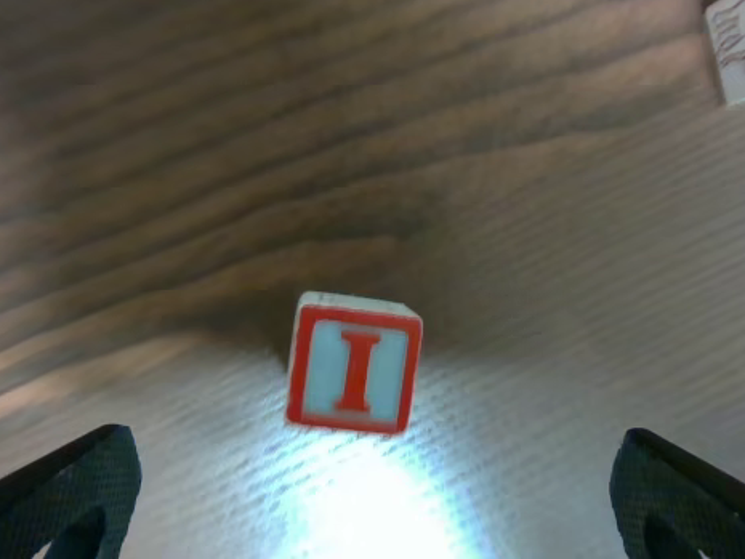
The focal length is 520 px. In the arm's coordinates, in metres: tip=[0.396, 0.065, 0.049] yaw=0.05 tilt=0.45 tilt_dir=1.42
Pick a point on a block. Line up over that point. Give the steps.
Block: at (358, 333)
Going straight down, the gripper lands at: (354, 410)
Offset right in the image: about 0.000 m
Offset up in the image: about 0.018 m
Image right, in the arm's axes = (cos(yaw), sin(yaw)) = (cos(0.05), sin(0.05)) = (0.999, 0.050)
Image up, in the arm's axes = (-sin(yaw), cos(yaw)) = (-0.050, 0.999)
Move = offset right * image right + offset up * image up = 0.000 * (0.999, 0.050) + 0.018 * (-0.050, 0.999) = (-0.001, 0.018) m
New position = tip + move = (0.396, 0.065) + (-0.001, 0.018) = (0.395, 0.083) m
Distance to move = sqrt((-0.001)^2 + 0.018^2) = 0.018 m
Lined up already (within 0.02 m)? 0.018 < 0.02, so yes
